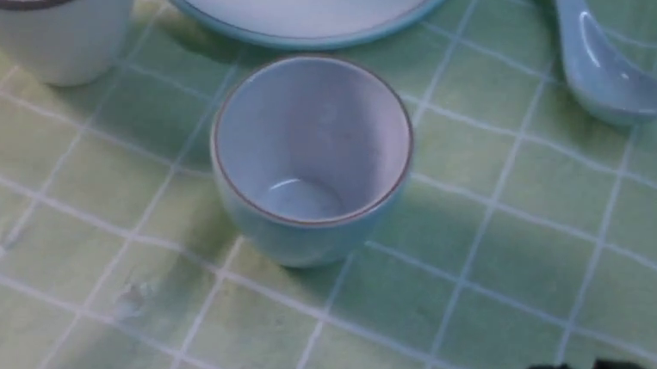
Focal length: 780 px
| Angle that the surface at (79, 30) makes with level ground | 80° |
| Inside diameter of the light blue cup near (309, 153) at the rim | 3 inches |
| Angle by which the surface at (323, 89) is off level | 82° |
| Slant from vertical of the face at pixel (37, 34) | 8° |
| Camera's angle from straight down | 28° |
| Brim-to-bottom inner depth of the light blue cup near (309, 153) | 3 inches |
